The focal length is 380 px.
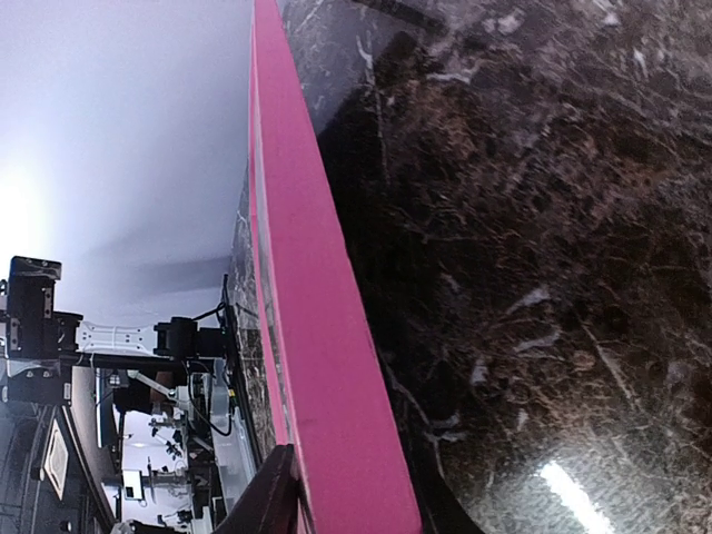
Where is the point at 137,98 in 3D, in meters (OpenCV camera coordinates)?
(-0.434, -0.352, 0.658)

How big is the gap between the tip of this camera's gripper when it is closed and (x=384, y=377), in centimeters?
13.6

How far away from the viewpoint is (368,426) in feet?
0.24

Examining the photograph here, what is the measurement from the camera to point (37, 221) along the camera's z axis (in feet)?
2.23

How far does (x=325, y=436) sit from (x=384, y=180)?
7.80 inches

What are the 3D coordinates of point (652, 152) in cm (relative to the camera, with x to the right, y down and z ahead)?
(9.7, -3.6, 9.0)

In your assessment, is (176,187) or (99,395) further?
(99,395)

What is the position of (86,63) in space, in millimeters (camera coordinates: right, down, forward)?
(-533, -418, 579)

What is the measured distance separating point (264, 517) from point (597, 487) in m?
0.11

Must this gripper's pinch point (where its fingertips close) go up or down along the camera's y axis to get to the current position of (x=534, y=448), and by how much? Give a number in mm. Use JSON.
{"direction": "down", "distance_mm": 18}

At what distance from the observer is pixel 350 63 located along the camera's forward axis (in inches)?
12.15

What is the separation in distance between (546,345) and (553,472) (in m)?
0.05

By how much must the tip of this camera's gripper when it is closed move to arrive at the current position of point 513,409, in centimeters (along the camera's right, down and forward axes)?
(6.7, 0.5, 4.3)

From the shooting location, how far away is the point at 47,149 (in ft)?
2.04

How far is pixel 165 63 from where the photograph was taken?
64.7 centimetres

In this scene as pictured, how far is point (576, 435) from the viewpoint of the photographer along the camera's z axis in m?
0.11

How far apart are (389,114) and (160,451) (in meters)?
3.91

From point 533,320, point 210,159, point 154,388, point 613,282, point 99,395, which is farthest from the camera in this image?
point 154,388

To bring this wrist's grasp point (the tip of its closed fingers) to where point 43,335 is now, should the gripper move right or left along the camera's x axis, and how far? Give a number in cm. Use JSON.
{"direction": "left", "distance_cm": 35.8}

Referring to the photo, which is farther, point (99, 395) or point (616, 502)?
point (99, 395)

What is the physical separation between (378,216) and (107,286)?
843 mm

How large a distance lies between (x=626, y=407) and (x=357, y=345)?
0.301 ft

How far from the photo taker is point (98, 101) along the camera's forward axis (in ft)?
2.06

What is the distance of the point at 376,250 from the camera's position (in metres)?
0.25

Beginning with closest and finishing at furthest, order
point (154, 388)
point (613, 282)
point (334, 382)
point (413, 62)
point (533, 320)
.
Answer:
1. point (334, 382)
2. point (613, 282)
3. point (533, 320)
4. point (413, 62)
5. point (154, 388)

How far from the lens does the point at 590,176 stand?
11.3 centimetres

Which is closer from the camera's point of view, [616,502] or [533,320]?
[616,502]
